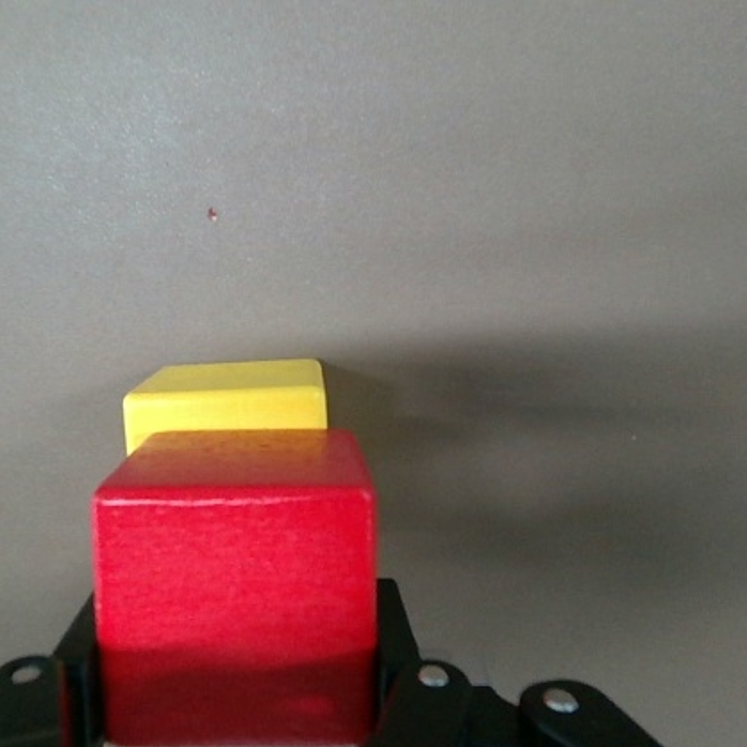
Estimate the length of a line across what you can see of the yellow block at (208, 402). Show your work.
Actual size ≈ 4.9 cm
Edge pixels: (124, 413), (324, 388)
Apparent size = √((324 − 124)² + (413 − 388)²) = 202 px
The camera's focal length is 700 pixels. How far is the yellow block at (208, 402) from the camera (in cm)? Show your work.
Distance from the camera = focal length × actual size ÷ apparent size = 700 × 4.9 ÷ 202 = 17.0 cm
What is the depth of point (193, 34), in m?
0.198
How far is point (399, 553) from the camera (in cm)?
22.0
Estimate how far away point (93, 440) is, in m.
0.217
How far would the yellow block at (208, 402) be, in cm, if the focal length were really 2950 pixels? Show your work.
Distance from the camera = focal length × actual size ÷ apparent size = 2950 × 4.9 ÷ 202 = 71.6 cm
